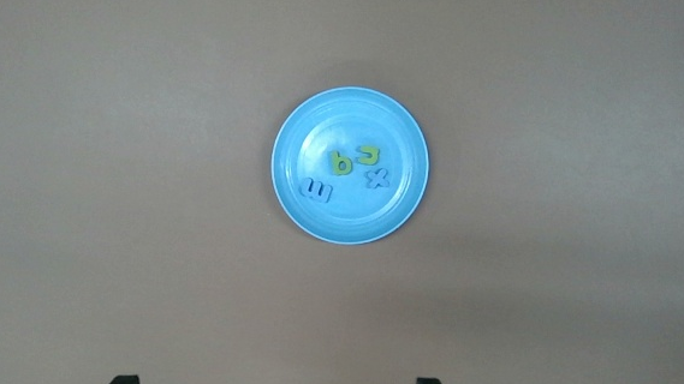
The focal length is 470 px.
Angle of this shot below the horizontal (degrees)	87
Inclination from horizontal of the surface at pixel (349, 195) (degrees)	1
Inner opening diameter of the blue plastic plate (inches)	7.3
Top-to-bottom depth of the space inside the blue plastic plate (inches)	0.6
